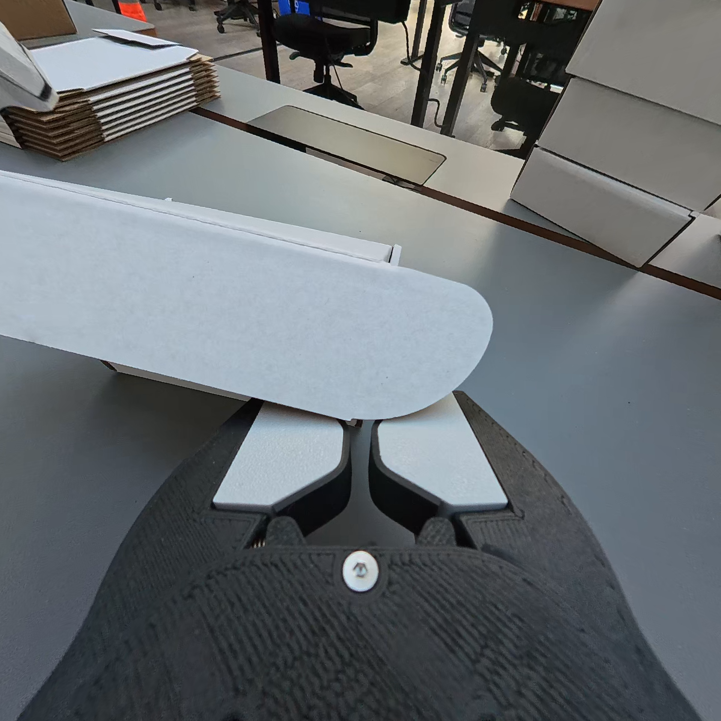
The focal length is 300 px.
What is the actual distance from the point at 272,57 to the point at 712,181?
2.493 m

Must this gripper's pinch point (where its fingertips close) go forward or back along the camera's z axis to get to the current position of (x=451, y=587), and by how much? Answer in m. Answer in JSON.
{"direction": "back", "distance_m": 0.097}

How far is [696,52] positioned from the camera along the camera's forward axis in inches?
8.15

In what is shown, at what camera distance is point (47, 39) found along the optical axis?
429 millimetres

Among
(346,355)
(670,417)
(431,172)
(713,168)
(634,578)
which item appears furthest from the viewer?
(431,172)

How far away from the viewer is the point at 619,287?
10.87 inches

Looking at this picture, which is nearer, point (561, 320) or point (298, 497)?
point (298, 497)

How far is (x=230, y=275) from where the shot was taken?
85mm

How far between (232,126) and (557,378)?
1.619 ft

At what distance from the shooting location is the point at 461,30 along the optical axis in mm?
2739

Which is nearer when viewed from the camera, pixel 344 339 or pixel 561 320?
pixel 344 339

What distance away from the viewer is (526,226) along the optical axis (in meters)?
0.321

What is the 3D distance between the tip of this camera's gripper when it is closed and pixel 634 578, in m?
0.176

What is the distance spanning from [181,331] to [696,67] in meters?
0.368

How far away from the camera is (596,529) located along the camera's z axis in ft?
0.522

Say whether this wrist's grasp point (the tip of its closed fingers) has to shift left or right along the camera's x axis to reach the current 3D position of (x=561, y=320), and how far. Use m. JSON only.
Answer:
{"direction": "right", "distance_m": 0.163}

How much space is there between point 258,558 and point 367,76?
12.871ft

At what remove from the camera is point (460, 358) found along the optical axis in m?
0.082

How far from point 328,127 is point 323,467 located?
48.9 cm

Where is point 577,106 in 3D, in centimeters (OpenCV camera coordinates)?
(19.2, -22.4, 26.7)

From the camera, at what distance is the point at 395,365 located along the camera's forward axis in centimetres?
8.2

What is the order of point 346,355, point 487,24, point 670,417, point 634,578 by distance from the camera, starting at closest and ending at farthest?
point 346,355 < point 634,578 < point 670,417 < point 487,24

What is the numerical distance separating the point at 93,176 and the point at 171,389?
0.276 m

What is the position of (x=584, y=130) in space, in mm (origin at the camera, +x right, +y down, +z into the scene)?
(202, -208, 273)

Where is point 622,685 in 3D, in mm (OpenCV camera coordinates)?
(34, 42, 39)

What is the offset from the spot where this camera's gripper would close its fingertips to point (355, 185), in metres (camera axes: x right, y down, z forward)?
(-0.006, -0.187, 0.192)

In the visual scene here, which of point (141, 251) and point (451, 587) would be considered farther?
point (141, 251)
